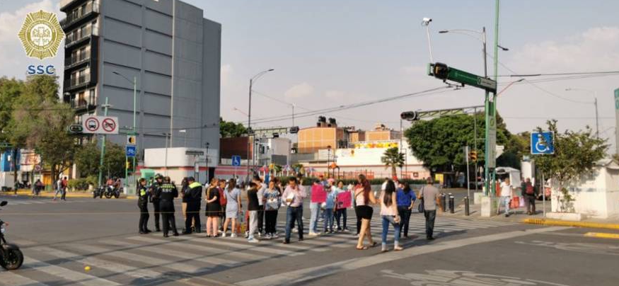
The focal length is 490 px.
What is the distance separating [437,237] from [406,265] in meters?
5.11

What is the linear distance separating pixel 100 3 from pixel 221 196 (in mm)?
59608

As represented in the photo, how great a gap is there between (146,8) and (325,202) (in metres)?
65.6

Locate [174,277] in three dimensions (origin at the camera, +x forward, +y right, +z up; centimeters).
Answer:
(881, -244, -242)

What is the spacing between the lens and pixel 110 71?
66.6 m

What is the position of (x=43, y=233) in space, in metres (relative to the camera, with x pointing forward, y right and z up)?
(15.44, -8.40, -2.85)

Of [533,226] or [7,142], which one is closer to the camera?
[533,226]

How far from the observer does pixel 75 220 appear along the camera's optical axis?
64.5ft

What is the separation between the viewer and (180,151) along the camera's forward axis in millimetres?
59692

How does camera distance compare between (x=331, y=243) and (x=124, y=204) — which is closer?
(x=331, y=243)

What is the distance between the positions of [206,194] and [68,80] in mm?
64365

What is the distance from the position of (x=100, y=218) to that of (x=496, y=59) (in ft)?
64.4

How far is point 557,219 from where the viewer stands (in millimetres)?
20419

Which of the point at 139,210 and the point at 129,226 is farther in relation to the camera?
the point at 139,210

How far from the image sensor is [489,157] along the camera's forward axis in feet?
76.2

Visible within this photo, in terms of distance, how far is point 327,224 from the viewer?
16.2 metres

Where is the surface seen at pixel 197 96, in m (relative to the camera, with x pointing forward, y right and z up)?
(79.03, -18.22, 7.50)

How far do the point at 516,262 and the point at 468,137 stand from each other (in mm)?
56483

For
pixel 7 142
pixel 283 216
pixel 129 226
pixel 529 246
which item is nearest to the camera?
pixel 529 246

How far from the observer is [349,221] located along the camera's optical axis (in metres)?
20.5

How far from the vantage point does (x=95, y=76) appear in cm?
6505

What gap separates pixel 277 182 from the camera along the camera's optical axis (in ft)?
51.2

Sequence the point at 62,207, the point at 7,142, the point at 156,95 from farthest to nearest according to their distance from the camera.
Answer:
the point at 156,95 → the point at 7,142 → the point at 62,207
